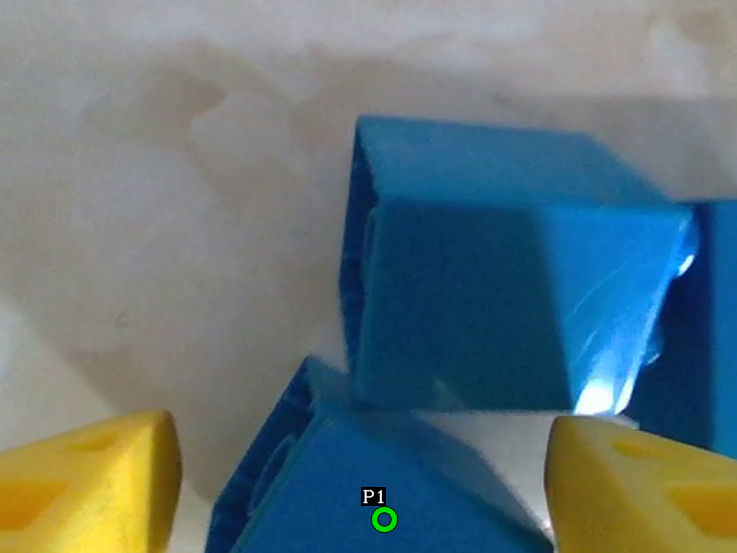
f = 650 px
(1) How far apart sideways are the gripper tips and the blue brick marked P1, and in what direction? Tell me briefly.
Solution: Just about 0.3 centimetres right.
